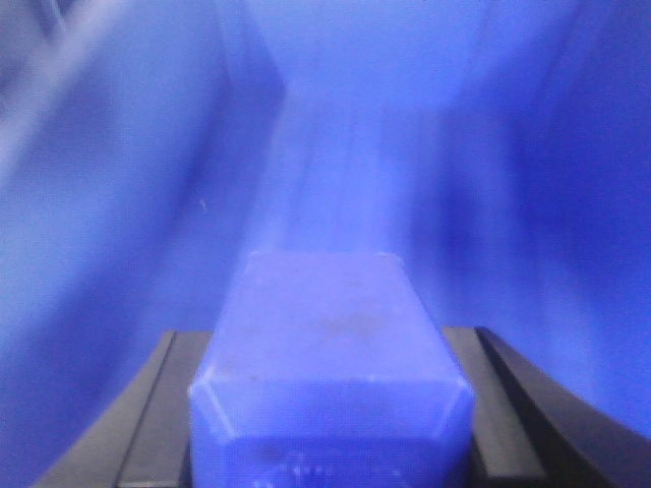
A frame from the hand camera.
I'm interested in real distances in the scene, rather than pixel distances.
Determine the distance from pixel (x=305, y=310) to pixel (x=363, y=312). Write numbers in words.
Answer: One centimetre
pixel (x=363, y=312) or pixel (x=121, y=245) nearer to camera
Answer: Pixel (x=363, y=312)
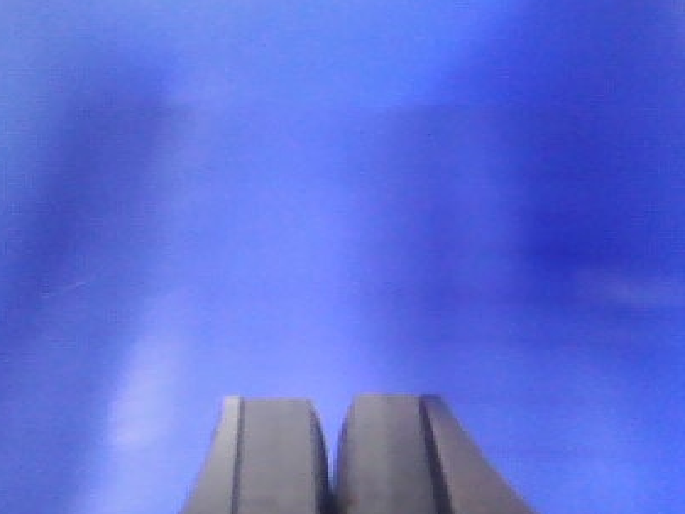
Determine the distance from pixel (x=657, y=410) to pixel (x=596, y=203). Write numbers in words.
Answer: Thirteen centimetres
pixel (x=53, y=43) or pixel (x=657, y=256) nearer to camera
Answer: Pixel (x=657, y=256)
